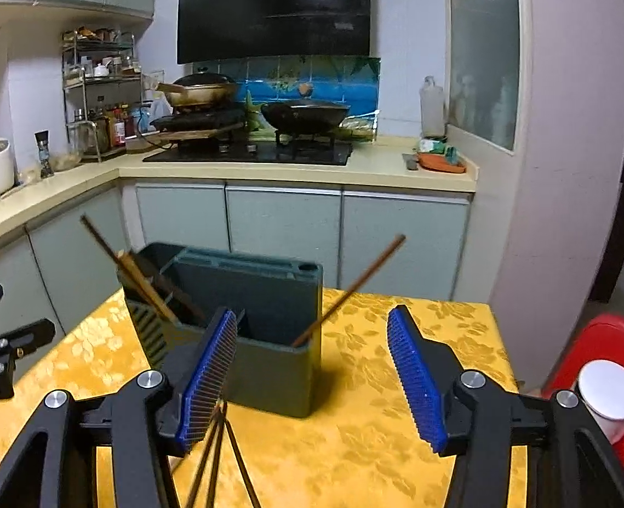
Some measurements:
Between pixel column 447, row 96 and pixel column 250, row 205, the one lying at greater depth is pixel column 447, row 96.
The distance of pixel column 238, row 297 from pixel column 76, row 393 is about 27 cm.
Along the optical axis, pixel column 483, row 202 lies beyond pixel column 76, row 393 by 48 cm.
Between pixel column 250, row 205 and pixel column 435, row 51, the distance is 102 cm.
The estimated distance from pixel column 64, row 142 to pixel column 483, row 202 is 160 cm.
